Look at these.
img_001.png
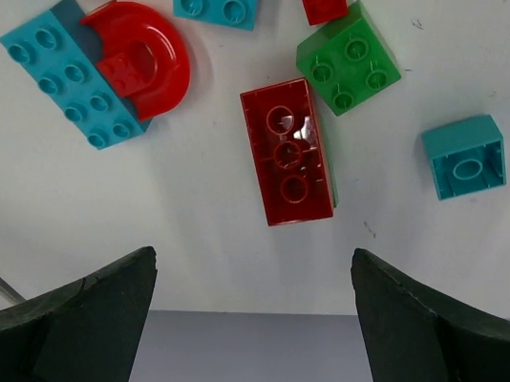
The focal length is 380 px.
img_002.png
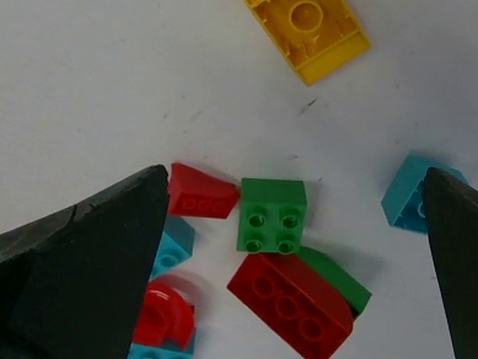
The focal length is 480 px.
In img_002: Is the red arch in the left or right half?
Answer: left
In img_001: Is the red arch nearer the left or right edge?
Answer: left
